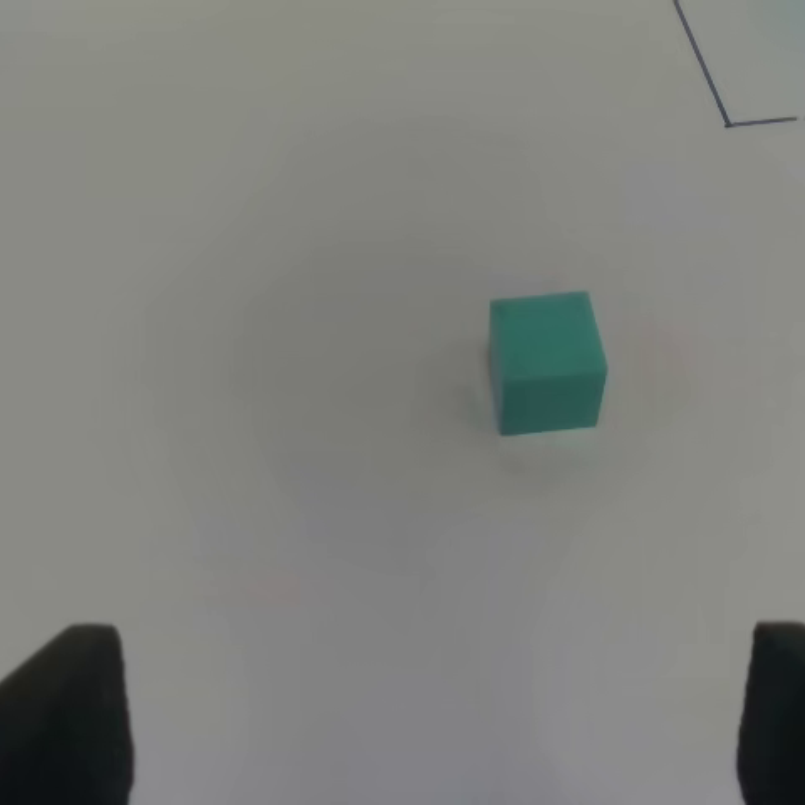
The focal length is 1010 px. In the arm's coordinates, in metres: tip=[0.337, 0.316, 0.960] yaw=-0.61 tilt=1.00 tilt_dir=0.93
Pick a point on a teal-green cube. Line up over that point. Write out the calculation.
Teal-green cube: at (547, 363)
Going straight down, the gripper lands: below the image
Offset right in the image ≈ 0.056 m
Offset up in the image ≈ 0.183 m
Image right, in the arm's axes = (cos(yaw), sin(yaw)) = (cos(-0.61), sin(-0.61)) = (0.820, -0.573)
Image up, in the arm's axes = (-sin(yaw), cos(yaw)) = (0.573, 0.820)
Move = offset right * image right + offset up * image up = 0.056 * (0.820, -0.573) + 0.183 * (0.573, 0.820) = (0.151, 0.118) m
Goal = tip + move = (0.337, 0.316) + (0.151, 0.118) = (0.488, 0.434) m
Length of the move = sqrt(0.151^2 + 0.118^2) = 0.192 m
Already lined up (within 0.02 m)? 0.192 >= 0.02, so no
